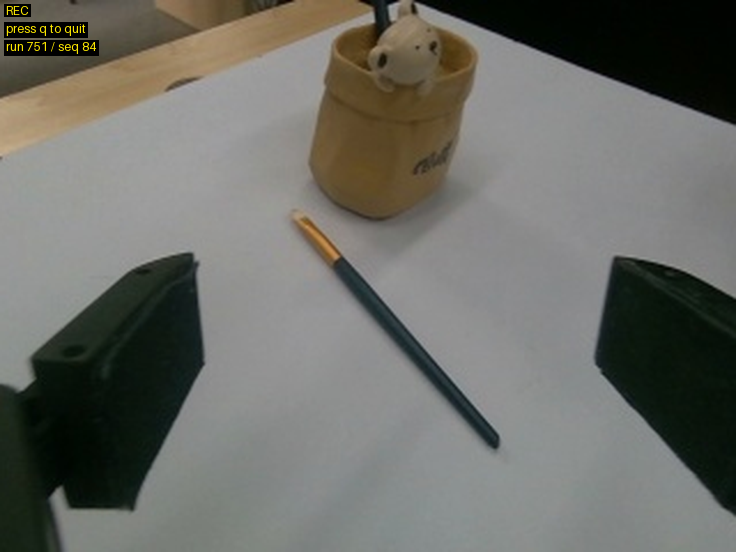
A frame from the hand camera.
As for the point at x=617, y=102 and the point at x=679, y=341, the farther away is the point at x=617, y=102.
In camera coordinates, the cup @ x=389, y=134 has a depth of 235 millimeters.
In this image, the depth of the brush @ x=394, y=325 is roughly 220 millimeters.
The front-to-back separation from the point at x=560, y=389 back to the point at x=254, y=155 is 86 millimeters.
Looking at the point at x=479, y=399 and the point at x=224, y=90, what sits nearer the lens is the point at x=479, y=399.
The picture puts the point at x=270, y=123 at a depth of 324 millimeters.
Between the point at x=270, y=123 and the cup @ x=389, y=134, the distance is 121 millimeters.
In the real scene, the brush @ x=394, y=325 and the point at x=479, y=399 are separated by 47 millimeters, point to point.
